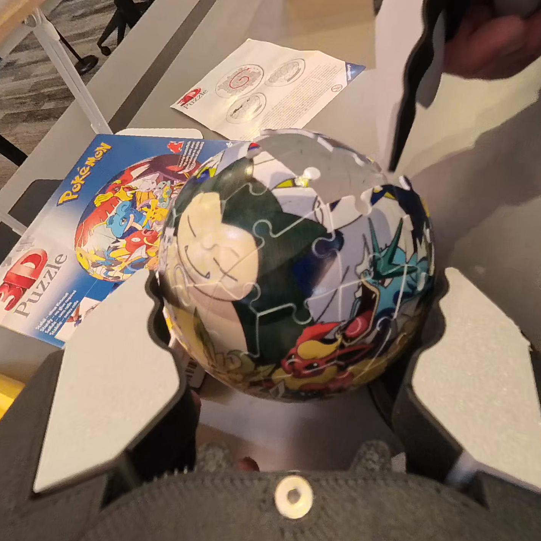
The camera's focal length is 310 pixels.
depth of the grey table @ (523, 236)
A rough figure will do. 18 centimeters or so.
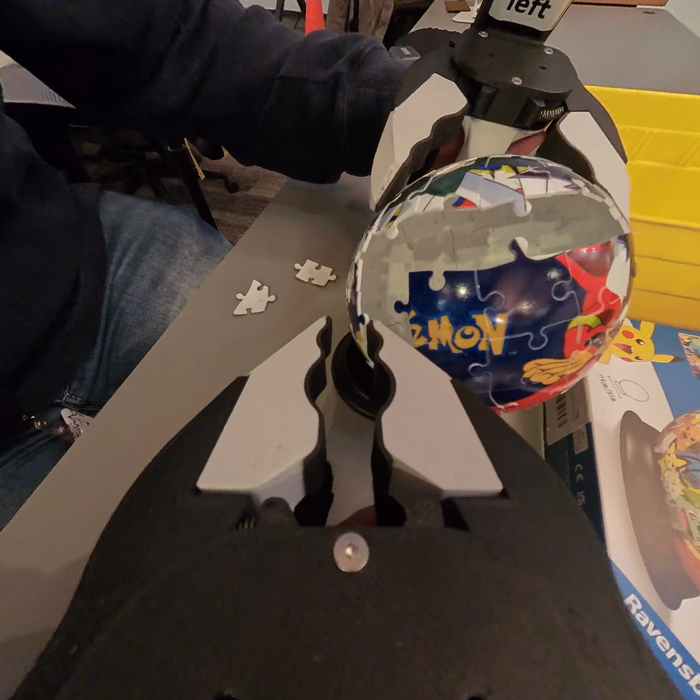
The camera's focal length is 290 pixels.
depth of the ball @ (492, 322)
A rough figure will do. 11 centimeters or so.
